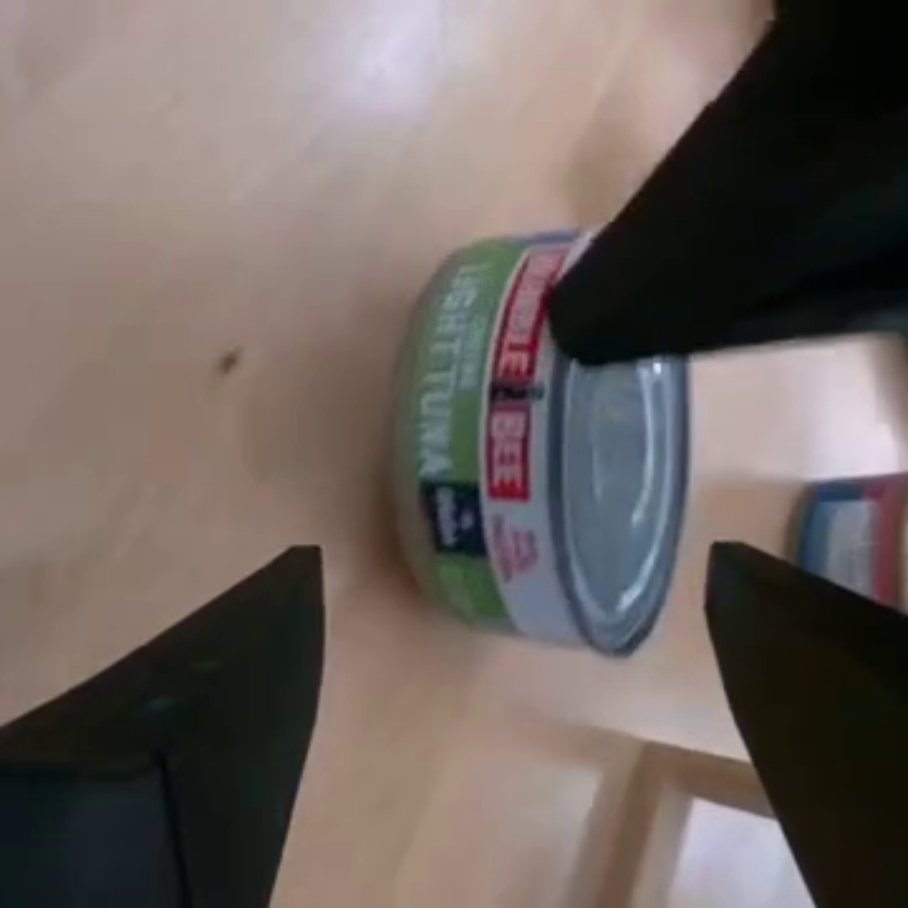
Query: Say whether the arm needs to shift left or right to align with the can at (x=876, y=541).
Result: Right
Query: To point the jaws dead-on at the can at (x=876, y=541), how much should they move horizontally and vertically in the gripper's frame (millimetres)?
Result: Right: 148 mm; down: 77 mm
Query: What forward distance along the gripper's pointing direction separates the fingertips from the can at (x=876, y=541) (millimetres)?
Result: 166 mm
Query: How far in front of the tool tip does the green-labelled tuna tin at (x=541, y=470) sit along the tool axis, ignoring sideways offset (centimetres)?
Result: 3.2 cm
